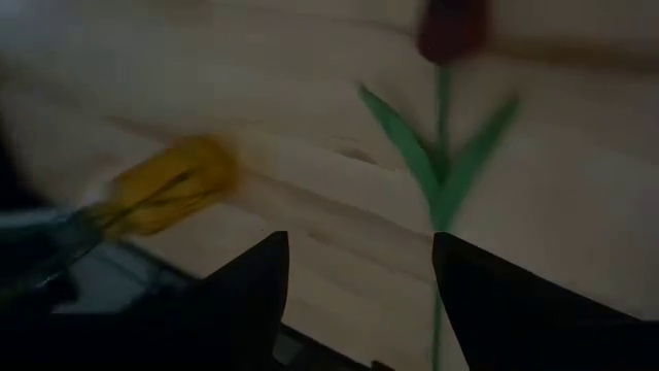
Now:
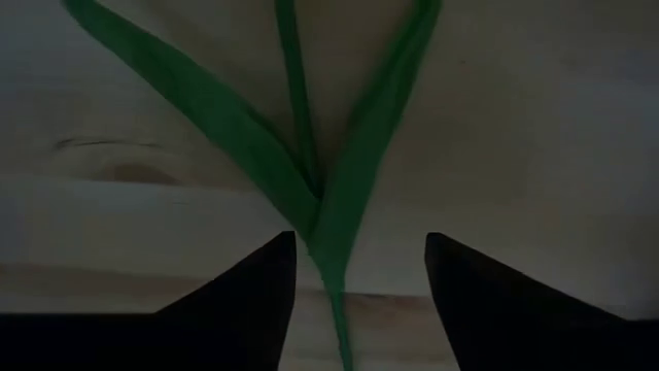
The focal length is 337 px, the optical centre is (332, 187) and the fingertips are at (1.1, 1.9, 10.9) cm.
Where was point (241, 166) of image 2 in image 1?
[409, 161]
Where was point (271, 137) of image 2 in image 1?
[426, 149]
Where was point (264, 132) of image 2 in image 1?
[422, 150]
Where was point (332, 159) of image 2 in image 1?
[453, 164]
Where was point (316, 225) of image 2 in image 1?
[438, 197]
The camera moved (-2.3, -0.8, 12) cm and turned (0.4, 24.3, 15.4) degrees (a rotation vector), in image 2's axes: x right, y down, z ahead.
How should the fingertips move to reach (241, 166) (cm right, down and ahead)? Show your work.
In image 1: (409, 161)
Lens distortion: small
Without the rotation = (409, 161) rotated by (-0.4, -24.3, -15.4) degrees = (256, 163)
Shift in x = 256 − 241 = 15 px
Pixels from centre = 256 − 332 = -76 px
Depth = (focal length × move right − pixels from centre × move ahead) / shift = (337 × (-2.3) − (-76) × 12) / 15 = (-775.1 − (-912)) / 15 = 136.9 / 15 = 9.1 cm
Right of the camera = (x − centre x) × depth / focal length = (241 − 332) × 9.1 / 337 = -2.5 cm
Down from the camera = (y − centre y) × depth / focal length = (166 − 187) × 9.1 / 337 = -0.6 cm
Offset = (right, down, depth) − fingertips = (-2.5, -0.6, 9.1) − (1.1, 1.9, 10.9) = (-3.6, -2.5, -1.8) cm
Between the fingers? no
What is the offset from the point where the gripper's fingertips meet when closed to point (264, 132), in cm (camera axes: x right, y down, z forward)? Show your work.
In image 1: (422, 150)
Lens distortion: small
Without the rotation = (422, 150) rotated by (-0.4, -24.3, -15.4) degrees = (266, 150)
Shift in y = 150 − 132 = 18 px
Pixels from centre = 150 − 187 = -37 px
Depth = (focal length × move down − pixels from centre × move ahead) / shift = (337 × (-0.8) − (-37) × 12) / 18 = (-269.6 − (-444)) / 18 = 174.4 / 18 = 9.7 cm
Right of the camera = (x − centre x) × depth / focal length = (264 − 332) × 9.7 / 337 = -2.0 cm
Down from the camera = (y − centre y) × depth / focal length = (132 − 187) × 9.7 / 337 = -1.6 cm
Offset = (right, down, depth) − fingertips = (-2.0, -1.6, 9.7) − (1.1, 1.9, 10.9) = (-3.1, -3.5, -1.2) cm
Between the fingers? no
